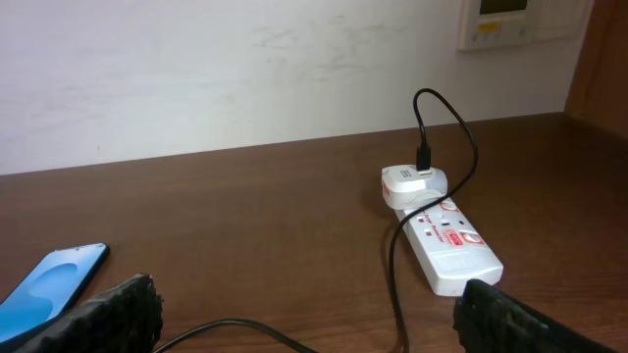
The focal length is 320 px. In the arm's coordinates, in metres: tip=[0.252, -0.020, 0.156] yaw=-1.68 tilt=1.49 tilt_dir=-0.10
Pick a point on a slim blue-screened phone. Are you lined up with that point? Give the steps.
Slim blue-screened phone: pixel (49, 290)
Where the gripper would land if lowered vertically: below the image
Offset right in the image ≈ -0.287 m
Offset up in the image ≈ 0.156 m
Image right, in the arm's axes = (cos(yaw), sin(yaw)) = (cos(-1.68), sin(-1.68)) = (-0.109, -0.994)
Image up, in the arm's axes = (-sin(yaw), cos(yaw)) = (0.994, -0.109)
Move = offset right * image right + offset up * image up = -0.287 * (-0.109, -0.994) + 0.156 * (0.994, -0.109) = (0.186, 0.268) m
New position = tip + move = (0.252, -0.020) + (0.186, 0.268) = (0.438, 0.248) m
Distance to move = sqrt(0.186^2 + 0.268^2) = 0.326 m
Lined up (within 0.02 m)? 0.326 >= 0.02, so no
